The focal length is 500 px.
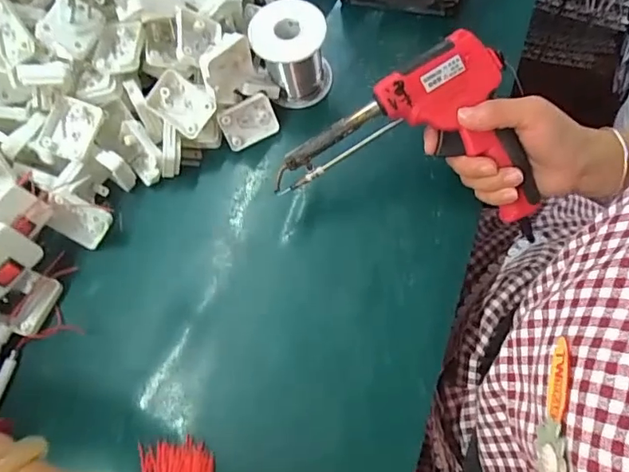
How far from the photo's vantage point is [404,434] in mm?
362

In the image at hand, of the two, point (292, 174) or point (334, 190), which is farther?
point (334, 190)

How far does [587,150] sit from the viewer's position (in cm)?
36.3

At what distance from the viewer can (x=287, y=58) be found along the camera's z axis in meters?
0.42

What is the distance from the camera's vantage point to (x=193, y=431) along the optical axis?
38.2cm

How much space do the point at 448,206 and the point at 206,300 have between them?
21.7cm

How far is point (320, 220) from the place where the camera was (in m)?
0.45

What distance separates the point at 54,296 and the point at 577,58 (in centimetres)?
95.7

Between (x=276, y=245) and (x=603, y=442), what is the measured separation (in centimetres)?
30.3

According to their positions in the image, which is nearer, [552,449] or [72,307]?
[552,449]

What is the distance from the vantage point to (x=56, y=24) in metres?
0.42

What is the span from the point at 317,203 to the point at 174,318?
155 mm

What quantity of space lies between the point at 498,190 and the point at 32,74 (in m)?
0.38

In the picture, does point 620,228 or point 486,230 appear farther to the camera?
point 486,230

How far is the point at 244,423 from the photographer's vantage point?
37.8cm

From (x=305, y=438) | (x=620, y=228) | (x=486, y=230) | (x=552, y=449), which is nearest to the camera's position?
(x=552, y=449)

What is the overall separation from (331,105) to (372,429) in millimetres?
292

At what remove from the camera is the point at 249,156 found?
1.540 ft

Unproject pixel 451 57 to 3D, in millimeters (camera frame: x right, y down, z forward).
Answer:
(101, -131, 364)

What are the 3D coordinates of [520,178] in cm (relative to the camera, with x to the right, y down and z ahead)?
(15.8, -4.4, 37.3)

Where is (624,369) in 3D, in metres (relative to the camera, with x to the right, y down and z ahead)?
(0.128, 0.055, 0.198)

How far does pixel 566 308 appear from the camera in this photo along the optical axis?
0.25 m

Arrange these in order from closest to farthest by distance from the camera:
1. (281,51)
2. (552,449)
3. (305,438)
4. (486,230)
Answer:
(552,449), (305,438), (281,51), (486,230)
